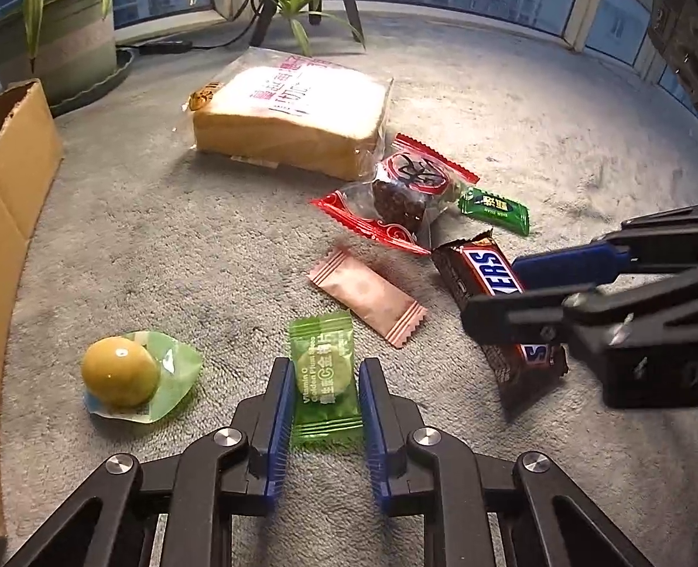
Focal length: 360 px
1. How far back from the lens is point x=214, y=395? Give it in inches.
I'd say 4.7 inches.
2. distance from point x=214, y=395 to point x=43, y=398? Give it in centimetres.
Around 7.8 centimetres, point to point.
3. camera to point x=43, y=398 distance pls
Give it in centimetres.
That's 10.2 centimetres.
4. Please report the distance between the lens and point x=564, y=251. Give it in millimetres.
137 millimetres from the camera.
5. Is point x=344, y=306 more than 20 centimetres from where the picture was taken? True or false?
False.
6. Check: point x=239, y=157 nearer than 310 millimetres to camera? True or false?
True.
